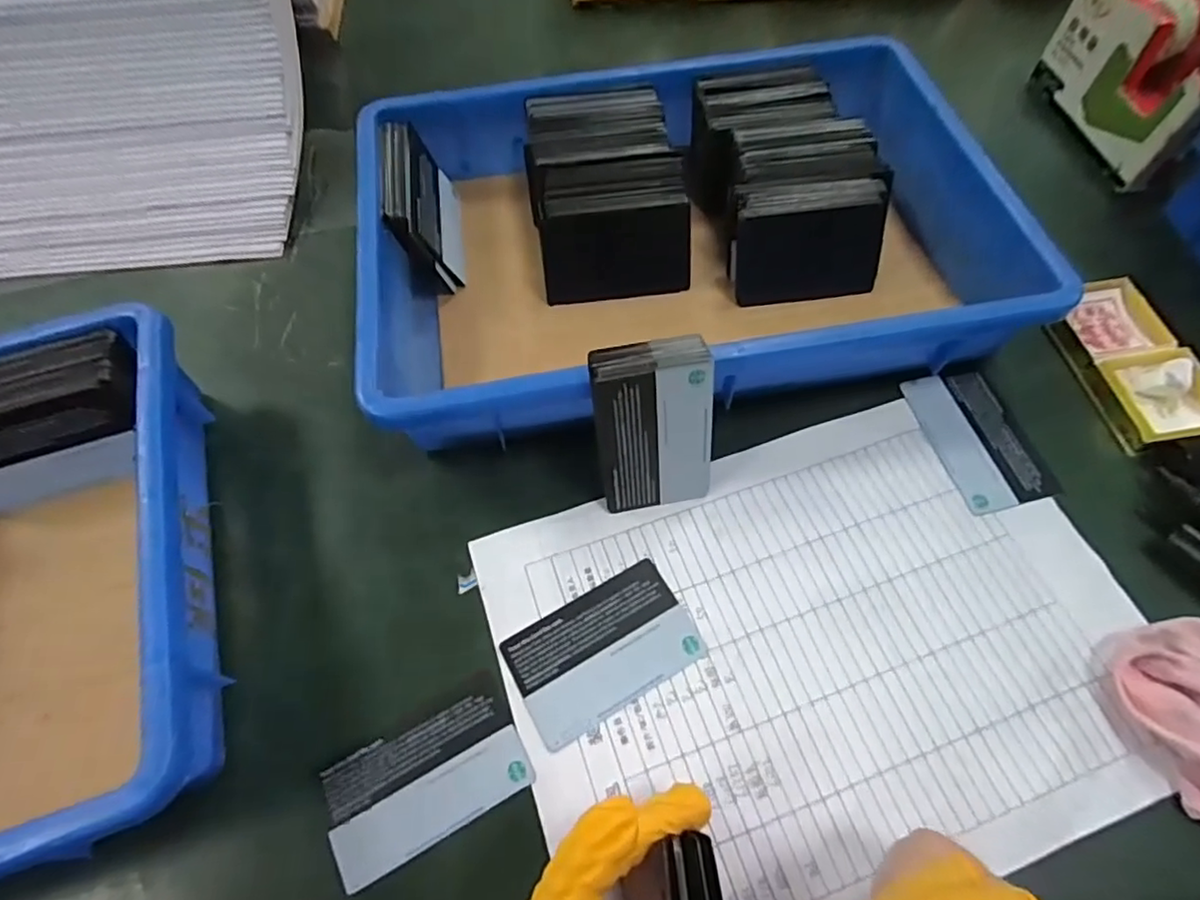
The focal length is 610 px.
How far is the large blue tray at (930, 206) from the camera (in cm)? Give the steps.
Edges: (355, 384), (1082, 279)
Real size ≈ 44.2 cm
Size in the image = √((1082 − 355)² + (384 − 279)²) = 735 px
Distance = focal length × real size / size in the image = 610 × 44.2 / 735 = 36.7 cm
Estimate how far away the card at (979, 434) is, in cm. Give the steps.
Edges: (934, 375), (1017, 505)
Real size ≈ 8.5 cm
Size in the image = √((1017 − 934)² + (505 − 375)²) = 154 px
Distance = focal length × real size / size in the image = 610 × 8.5 / 154 = 33.7 cm
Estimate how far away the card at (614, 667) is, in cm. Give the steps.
Edges: (523, 702), (686, 607)
Real size ≈ 8.9 cm
Size in the image = √((686 − 523)² + (702 − 607)²) = 189 px
Distance = focal length × real size / size in the image = 610 × 8.9 / 189 = 28.7 cm
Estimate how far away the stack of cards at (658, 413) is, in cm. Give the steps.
Edges: (650, 341), (650, 506)
Real size ≈ 8.0 cm
Size in the image = 506 − 341 = 165 px
Distance = focal length × real size / size in the image = 610 × 8.0 / 165 = 29.6 cm
